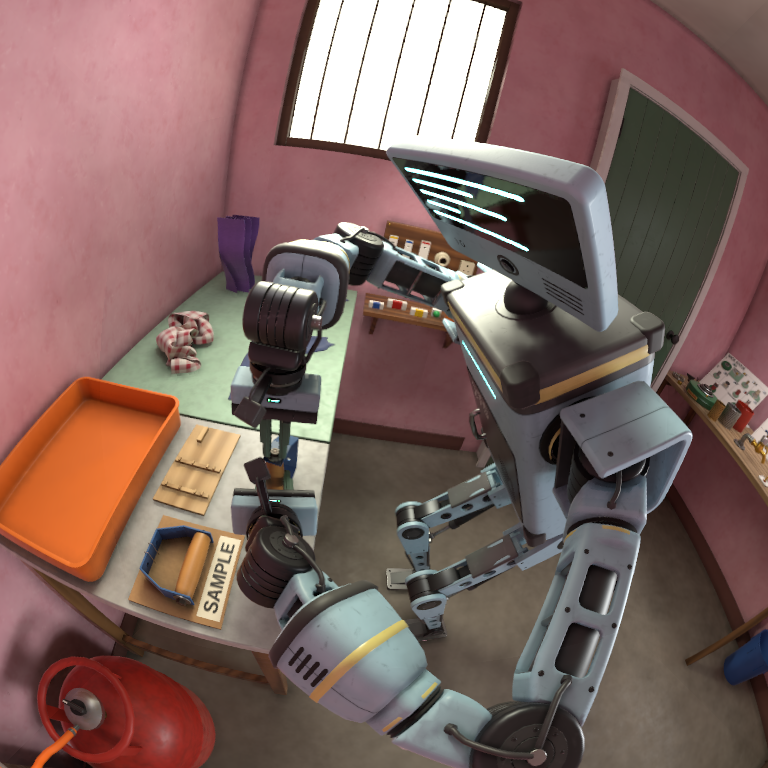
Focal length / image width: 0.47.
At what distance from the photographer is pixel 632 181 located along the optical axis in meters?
1.060

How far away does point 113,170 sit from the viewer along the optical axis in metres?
0.554

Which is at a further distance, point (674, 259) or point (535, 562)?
point (674, 259)

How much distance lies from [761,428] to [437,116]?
222.8 cm

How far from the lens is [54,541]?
1.205 ft

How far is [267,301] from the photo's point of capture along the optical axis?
35.4 centimetres

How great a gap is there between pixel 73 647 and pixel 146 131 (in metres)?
1.332

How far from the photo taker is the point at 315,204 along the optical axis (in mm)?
1271

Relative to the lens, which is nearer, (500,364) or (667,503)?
(500,364)

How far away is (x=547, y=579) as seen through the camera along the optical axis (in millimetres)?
1357

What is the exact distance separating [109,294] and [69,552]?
60.7 centimetres

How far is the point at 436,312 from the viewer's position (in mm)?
1372

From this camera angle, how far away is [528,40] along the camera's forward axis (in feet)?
2.804

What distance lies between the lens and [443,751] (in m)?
0.177

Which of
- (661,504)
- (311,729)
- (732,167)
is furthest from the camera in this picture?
(661,504)

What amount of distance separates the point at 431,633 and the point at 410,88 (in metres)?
2.003

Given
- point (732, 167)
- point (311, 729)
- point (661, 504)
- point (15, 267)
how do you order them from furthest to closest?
1. point (661, 504)
2. point (732, 167)
3. point (311, 729)
4. point (15, 267)

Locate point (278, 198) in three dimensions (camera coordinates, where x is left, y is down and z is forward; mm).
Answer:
(414, -728, 1251)

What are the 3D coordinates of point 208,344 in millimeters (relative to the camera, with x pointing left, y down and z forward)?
(488, -110, 922)

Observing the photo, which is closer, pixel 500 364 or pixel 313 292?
pixel 313 292

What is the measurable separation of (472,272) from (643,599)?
1.812 metres

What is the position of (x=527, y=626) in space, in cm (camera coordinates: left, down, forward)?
(-58.1, 98.2, 115.6)

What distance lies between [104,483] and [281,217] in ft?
3.823
